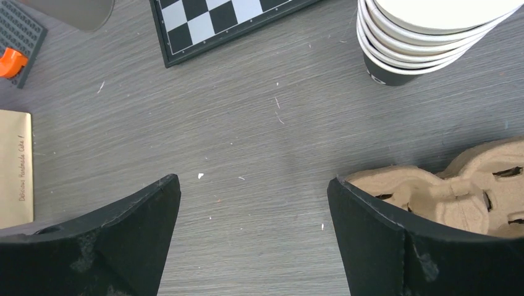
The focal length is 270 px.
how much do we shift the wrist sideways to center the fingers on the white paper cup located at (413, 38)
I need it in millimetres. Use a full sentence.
Laterally, the white paper cup located at (413, 38) lies away from the gripper tips by 92 millimetres to the right.
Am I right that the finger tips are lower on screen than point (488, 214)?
No.
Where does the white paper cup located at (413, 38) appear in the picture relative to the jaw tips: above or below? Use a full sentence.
The white paper cup located at (413, 38) appears above the jaw tips in the picture.
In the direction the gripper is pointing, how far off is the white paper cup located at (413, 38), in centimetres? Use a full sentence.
Measured along the approach axis, the fingertips are short of the white paper cup located at (413, 38) by 6.5 centimetres.
